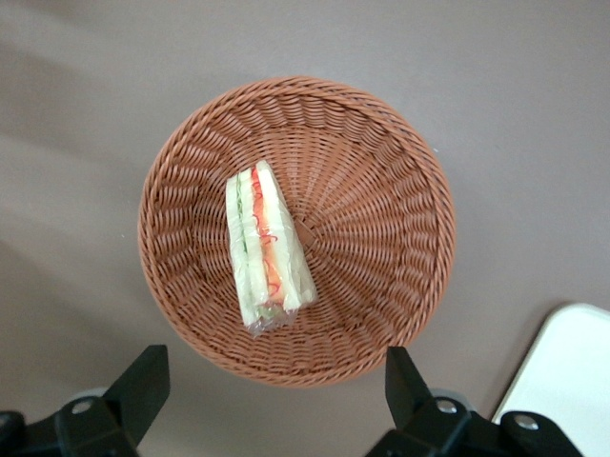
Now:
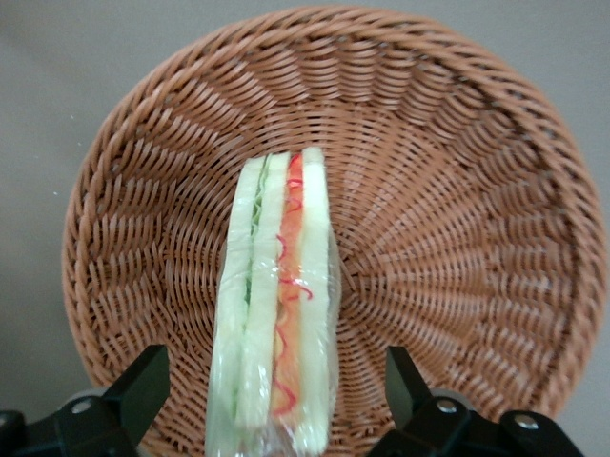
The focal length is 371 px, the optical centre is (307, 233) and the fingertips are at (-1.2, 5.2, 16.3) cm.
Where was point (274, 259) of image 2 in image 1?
[254, 226]
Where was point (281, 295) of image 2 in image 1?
[262, 243]
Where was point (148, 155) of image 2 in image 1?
[172, 194]
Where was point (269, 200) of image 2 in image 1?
[244, 197]
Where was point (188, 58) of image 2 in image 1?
[178, 135]
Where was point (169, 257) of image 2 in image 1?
[201, 252]
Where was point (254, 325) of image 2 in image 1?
[251, 260]
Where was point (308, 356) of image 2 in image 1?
[281, 266]
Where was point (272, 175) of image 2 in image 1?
[243, 184]
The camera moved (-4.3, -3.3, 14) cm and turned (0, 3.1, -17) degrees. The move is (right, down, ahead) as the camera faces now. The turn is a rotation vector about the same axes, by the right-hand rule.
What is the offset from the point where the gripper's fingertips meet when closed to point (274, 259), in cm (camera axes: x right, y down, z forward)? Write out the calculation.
Match in image 1: (254, 226)
Lens distortion: small
With the camera's turn undone = (254, 226) rotated by (0, -3.1, 17) degrees = (238, 208)
Shift in y = 208 - 259 = -51 px
Pixels from centre = 208 - 233 = -25 px
Depth = (focal length × move down - pixels from centre × move ahead) / shift = (371 × (-3.3) - (-25) × 14) / (-51) = (-1224.3 - (-350)) / (-51) = -874.3 / (-51) = 17.1 cm
Right of the camera = (x - centre x) × depth / focal length = (274 - 307) × 17.1 / 371 = -1.5 cm
Down from the camera = (y - centre y) × depth / focal length = (259 - 233) × 17.1 / 371 = 1.2 cm
From the fingertips = (right, down, depth) - fingertips = (-1.5, 1.2, 17.1) - (-1.2, 5.2, 16.3) = (-0.3, -4.0, 0.8) cm
Between the fingers? no
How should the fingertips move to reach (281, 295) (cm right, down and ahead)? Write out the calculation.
Match in image 1: (262, 243)
Lens distortion: small
With the camera's turn undone = (262, 243) rotated by (0, -3.1, 17) degrees = (241, 226)
Shift in y = 226 - 295 = -69 px
Pixels from centre = 226 - 233 = -7 px
Depth = (focal length × move down - pixels from centre × move ahead) / shift = (371 × (-3.3) - (-7) × 14) / (-69) = (-1224.3 - (-98)) / (-69) = -1126.3 / (-69) = 16.3 cm
Right of the camera = (x - centre x) × depth / focal length = (281 - 307) × 16.3 / 371 = -1.1 cm
Down from the camera = (y - centre y) × depth / focal length = (295 - 233) × 16.3 / 371 = 2.7 cm
From the fingertips = (right, down, depth) - fingertips = (-1.1, 2.7, 16.3) - (-1.2, 5.2, 16.3) = (0.1, -2.5, 0.0) cm
Between the fingers? no
